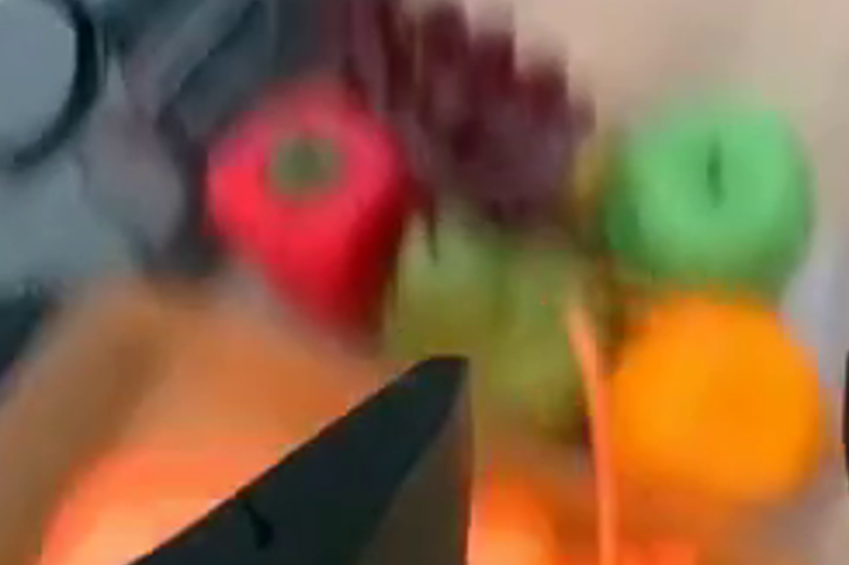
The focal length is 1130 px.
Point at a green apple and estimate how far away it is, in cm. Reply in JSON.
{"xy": [705, 195], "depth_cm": 36.7}
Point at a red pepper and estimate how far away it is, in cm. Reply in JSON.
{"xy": [299, 199], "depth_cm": 36.0}
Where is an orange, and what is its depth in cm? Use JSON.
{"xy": [715, 400], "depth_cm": 33.0}
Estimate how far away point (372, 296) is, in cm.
36.7
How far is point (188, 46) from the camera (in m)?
0.40
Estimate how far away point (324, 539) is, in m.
0.07
